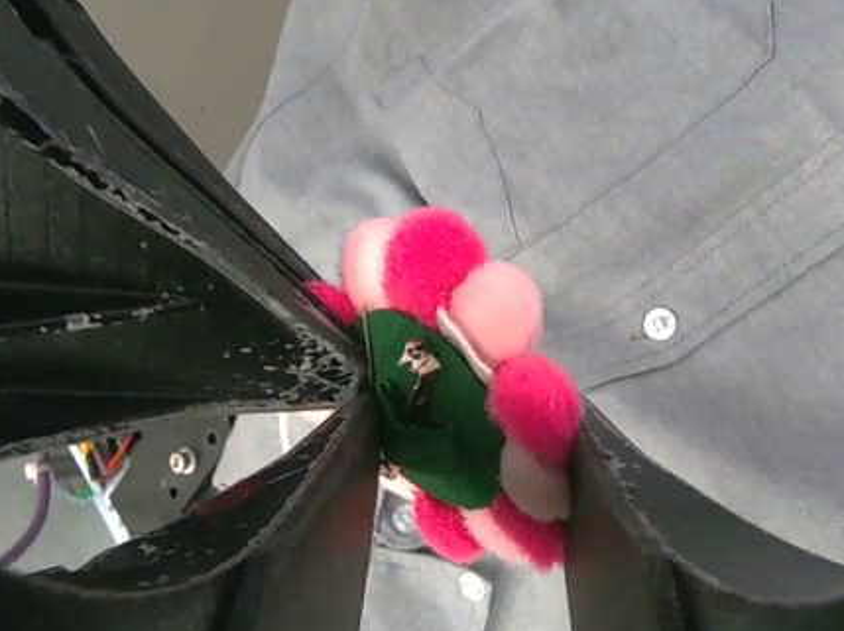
After a left-right mirror of this image, would the pale button seen at (662, 323) sit in the left or right half?
=> Left
If you stood behind the camera looking the way it points, which hand would be on the side of the pale button seen at (662, 323): right or left?
=> Right
